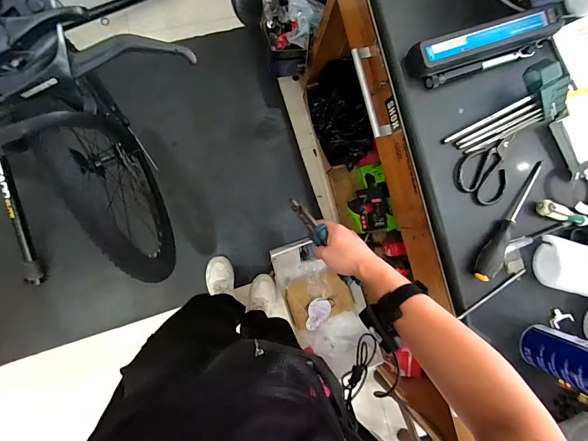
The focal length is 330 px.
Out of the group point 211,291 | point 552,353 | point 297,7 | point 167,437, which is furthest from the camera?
point 211,291

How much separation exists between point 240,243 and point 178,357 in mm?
753

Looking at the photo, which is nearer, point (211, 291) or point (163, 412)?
point (163, 412)

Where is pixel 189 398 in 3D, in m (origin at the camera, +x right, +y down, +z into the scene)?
(-0.117, 0.199, 0.384)

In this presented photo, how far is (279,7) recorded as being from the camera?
43.11 inches

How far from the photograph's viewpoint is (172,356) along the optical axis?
58.8 cm

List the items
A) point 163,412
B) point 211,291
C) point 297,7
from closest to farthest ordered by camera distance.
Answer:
point 163,412 < point 297,7 < point 211,291

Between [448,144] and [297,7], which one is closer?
[448,144]

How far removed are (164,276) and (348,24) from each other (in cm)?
74.3

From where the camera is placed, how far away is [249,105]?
132.6 centimetres

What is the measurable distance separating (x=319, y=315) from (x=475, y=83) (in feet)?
3.330

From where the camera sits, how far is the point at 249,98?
132.3cm

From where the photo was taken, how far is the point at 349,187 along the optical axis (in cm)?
123.0

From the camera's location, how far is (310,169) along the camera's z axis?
54.83 inches

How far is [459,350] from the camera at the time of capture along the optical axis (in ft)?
1.219

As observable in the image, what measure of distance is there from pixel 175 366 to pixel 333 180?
2.926 ft

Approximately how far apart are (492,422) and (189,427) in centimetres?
29.1

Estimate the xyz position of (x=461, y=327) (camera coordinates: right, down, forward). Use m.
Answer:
(0.194, 0.123, 0.385)

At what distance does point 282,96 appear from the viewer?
53.94 inches

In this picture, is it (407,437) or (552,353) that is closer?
(552,353)

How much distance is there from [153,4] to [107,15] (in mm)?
178

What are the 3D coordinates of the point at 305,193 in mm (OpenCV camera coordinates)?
(51, -112, 1372)

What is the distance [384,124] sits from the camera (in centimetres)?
65.1
